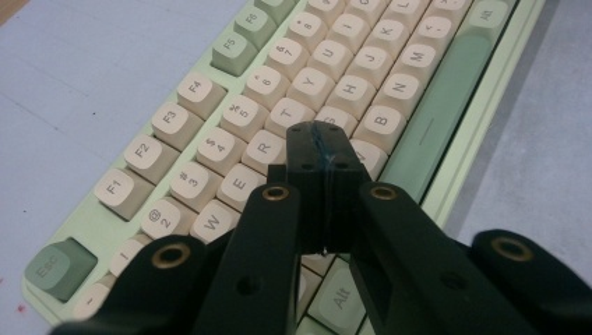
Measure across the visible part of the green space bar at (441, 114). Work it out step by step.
Real span ≈ 1.6 cm
Edge pixels: (420, 104), (456, 122)
Span in the image = √((456 - 420)² + (122 - 104)²) = 40 px
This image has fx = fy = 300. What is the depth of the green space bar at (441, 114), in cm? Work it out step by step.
Depth = focal length · real span / span in the image = 300 · 1.6 / 40 = 12.0 cm
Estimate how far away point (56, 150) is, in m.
0.20
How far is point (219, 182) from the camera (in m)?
0.13
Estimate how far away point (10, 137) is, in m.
0.21
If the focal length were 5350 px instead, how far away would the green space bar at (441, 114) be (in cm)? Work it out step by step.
Depth = focal length · real span / span in the image = 5350 · 1.6 / 40 = 214.0 cm
